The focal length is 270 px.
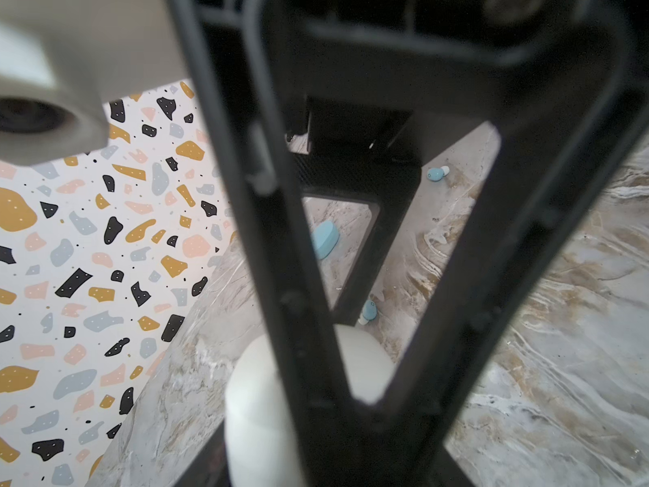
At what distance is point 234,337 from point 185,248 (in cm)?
27.7

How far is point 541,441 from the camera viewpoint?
0.18 meters

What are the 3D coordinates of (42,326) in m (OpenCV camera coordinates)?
(-0.466, 0.128, 0.435)

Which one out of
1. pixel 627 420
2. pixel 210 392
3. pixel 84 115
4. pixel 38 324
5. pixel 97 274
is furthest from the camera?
pixel 97 274

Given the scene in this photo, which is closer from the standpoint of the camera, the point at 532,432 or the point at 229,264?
the point at 532,432

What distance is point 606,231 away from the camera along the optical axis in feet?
0.75

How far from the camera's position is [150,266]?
55.5 cm

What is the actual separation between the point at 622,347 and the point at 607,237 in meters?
0.09

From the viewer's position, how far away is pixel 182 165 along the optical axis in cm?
61.2

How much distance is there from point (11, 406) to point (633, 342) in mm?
749

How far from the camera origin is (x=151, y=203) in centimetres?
56.3

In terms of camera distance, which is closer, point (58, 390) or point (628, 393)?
point (628, 393)

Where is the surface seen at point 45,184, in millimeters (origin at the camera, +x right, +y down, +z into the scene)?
(-466, -93, 449)

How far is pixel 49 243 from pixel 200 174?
29.8 cm

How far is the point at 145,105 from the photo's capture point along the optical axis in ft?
1.85

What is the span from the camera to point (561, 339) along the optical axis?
0.20 m

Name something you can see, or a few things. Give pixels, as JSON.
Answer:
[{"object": "closed light blue case", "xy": [325, 238]}]

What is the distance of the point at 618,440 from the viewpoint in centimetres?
16.4
